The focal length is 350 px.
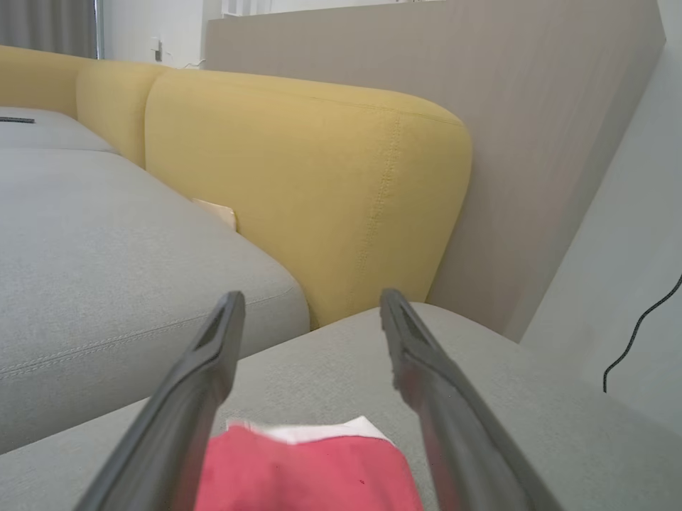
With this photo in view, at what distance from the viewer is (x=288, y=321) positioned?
599mm

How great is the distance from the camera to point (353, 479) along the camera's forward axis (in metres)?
0.221

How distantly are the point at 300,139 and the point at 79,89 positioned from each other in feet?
6.551

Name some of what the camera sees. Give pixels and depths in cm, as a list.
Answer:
- yellow backrest [310, 184]: 65.7 cm

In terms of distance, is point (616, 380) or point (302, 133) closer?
point (302, 133)

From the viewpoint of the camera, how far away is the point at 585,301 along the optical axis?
2.912ft

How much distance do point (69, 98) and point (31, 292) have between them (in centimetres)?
223.9

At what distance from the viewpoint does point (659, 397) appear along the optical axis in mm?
792

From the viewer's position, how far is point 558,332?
3.055ft

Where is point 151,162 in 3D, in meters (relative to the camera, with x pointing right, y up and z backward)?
(-0.696, 0.345, -1.231)

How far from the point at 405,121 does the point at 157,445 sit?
1.942 ft

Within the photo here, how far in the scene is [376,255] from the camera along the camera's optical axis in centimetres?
62.4

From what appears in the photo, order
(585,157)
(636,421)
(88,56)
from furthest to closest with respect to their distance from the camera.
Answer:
1. (88,56)
2. (585,157)
3. (636,421)

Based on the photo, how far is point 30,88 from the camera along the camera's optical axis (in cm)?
182.6

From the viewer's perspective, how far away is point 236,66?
1335mm

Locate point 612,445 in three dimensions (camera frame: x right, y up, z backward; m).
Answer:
(0.281, -0.197, -0.363)

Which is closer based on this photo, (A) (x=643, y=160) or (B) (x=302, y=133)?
(B) (x=302, y=133)

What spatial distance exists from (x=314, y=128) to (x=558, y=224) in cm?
49.3
